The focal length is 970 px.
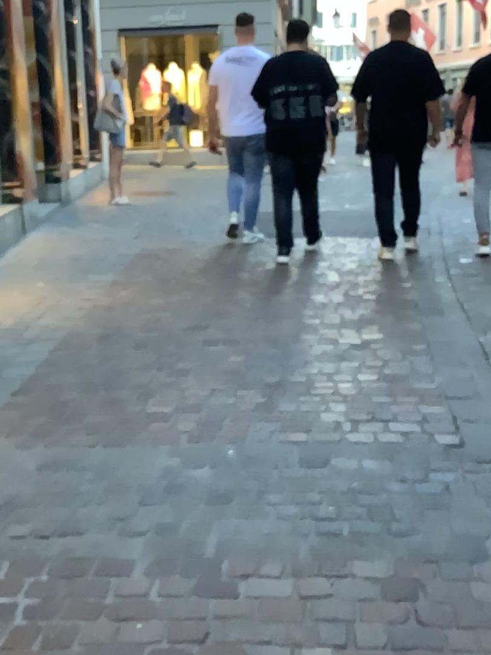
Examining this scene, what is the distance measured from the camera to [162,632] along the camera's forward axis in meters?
2.28

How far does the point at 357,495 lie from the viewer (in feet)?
10.1

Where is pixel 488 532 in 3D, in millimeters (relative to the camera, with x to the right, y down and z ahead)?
(694, 587, 2799)

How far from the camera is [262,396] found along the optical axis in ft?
13.5

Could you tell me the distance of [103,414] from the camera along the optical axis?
3.93 m

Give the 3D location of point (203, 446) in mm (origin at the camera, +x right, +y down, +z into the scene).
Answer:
(-155, 436, 3545)

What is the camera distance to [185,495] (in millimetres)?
3100

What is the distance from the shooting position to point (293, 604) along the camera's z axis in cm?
240

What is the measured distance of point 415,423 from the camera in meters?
3.73

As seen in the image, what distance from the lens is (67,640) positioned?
2.25 metres

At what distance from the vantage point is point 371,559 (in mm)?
2643
